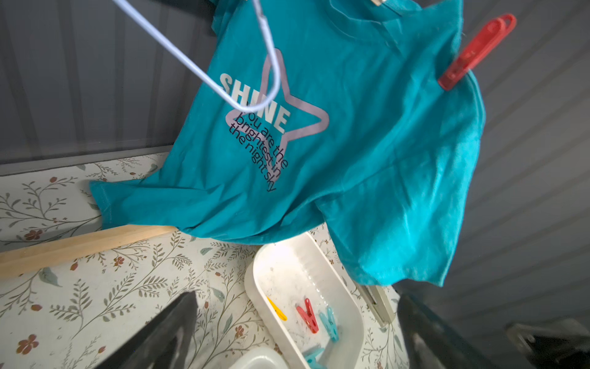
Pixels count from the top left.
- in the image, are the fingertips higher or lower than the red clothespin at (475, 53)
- In the image, the fingertips appear lower than the red clothespin at (475, 53).
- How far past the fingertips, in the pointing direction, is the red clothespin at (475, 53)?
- About 0.13 m, forward only.
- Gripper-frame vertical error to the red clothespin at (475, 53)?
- It's 0.10 m up.
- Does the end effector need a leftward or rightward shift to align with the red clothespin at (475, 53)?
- I'm going with right.
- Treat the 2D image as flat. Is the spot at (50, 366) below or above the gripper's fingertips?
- The spot at (50, 366) appears below the gripper's fingertips in the 2D image.
